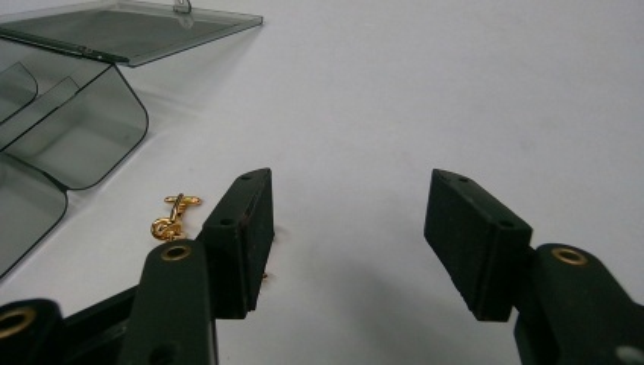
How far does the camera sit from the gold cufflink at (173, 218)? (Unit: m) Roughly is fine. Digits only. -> 0.15
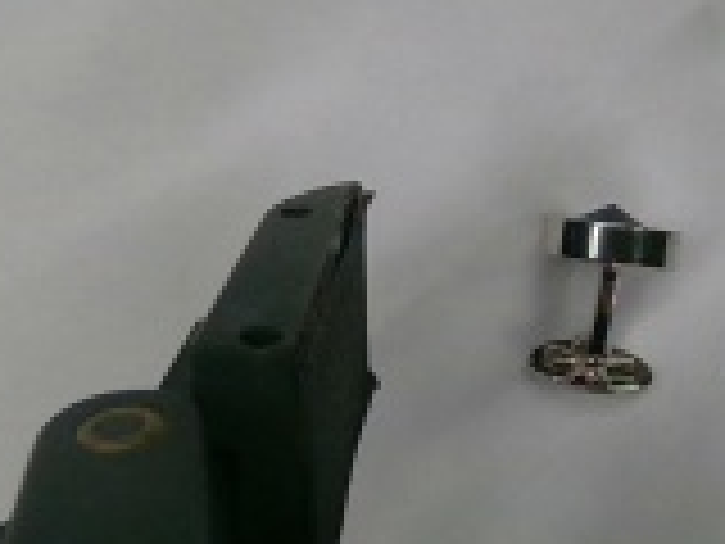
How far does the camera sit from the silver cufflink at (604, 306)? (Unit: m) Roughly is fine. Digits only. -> 0.13
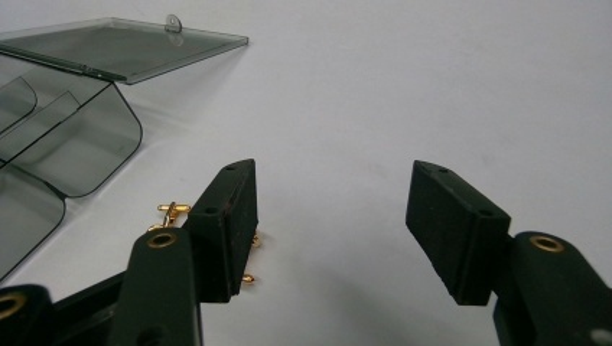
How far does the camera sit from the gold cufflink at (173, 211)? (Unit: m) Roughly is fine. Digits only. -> 0.16
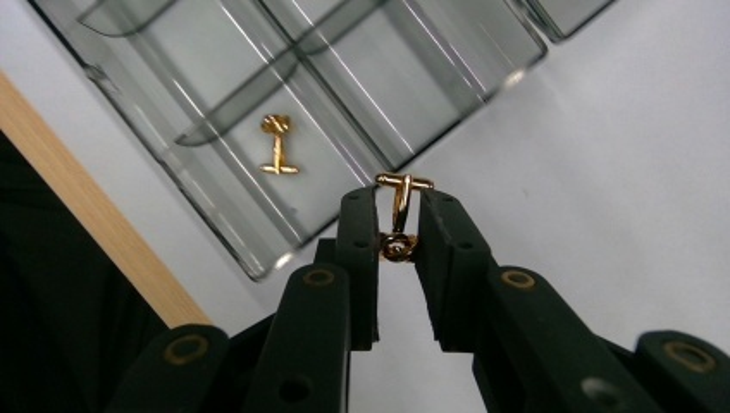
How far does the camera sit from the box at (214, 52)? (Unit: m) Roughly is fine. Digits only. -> 0.16
